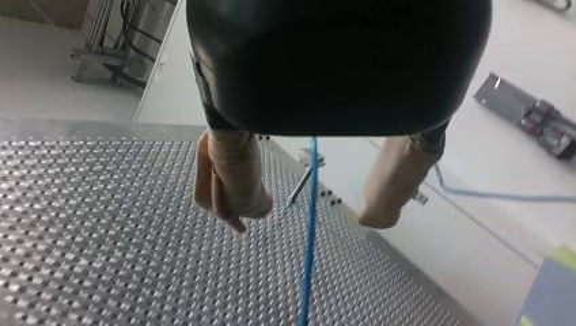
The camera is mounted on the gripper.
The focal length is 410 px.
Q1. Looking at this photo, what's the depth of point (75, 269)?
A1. Roughly 42.8cm from the viewpoint.

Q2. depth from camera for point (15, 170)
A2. Roughly 49.9cm.

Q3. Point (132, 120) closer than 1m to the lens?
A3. No.

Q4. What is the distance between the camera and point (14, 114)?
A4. The depth is 165.7cm.

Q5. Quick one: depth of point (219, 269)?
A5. Somewhere near 53.5cm.

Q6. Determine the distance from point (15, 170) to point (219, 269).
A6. Roughly 27.4cm in a straight line.

